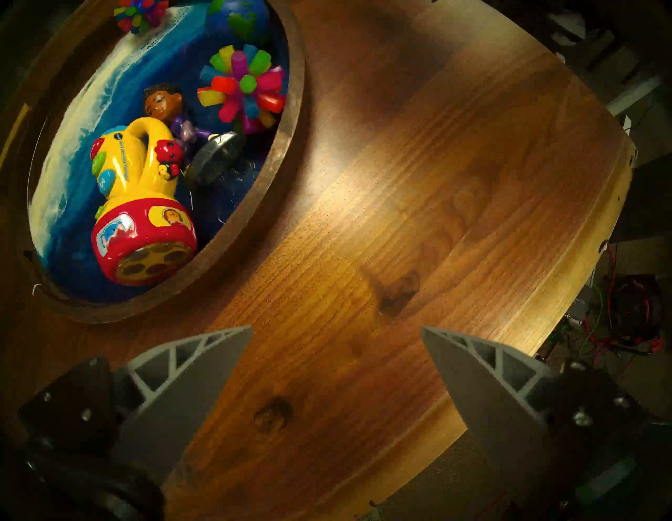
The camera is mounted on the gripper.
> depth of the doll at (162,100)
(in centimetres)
19.2
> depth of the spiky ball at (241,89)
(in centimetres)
18.7
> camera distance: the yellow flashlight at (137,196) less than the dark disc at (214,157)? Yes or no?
yes
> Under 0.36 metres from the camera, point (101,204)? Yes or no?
yes
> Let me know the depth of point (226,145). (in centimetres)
19.6
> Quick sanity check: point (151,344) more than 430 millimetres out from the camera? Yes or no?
no
